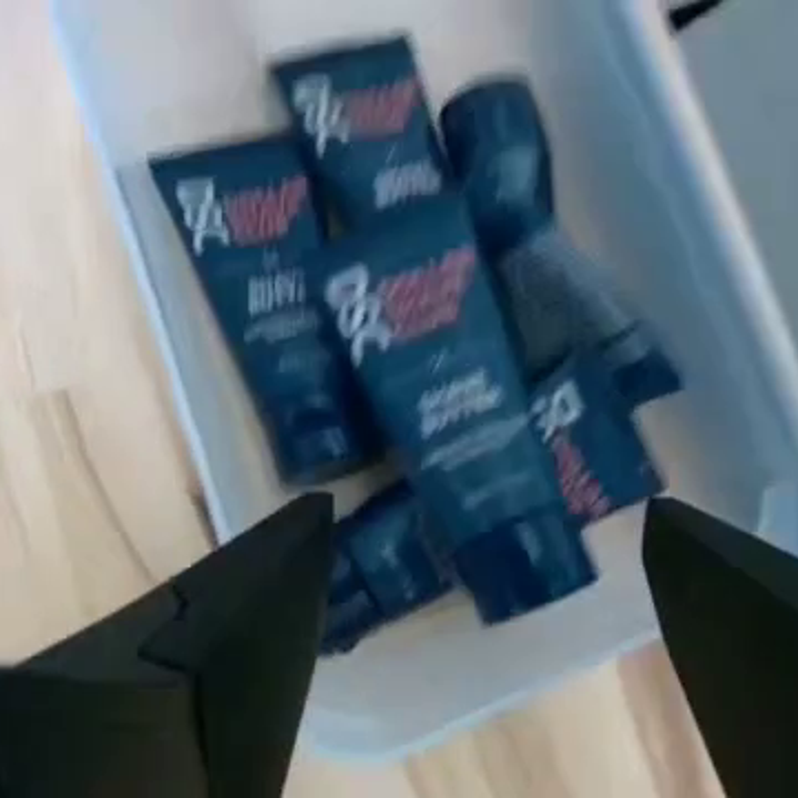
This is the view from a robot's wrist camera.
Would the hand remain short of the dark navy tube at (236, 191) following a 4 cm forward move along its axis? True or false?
True.
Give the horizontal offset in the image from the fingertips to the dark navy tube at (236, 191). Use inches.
Relative to the jaws, the side-to-side position of the dark navy tube at (236, 191) is 2.4 in left.
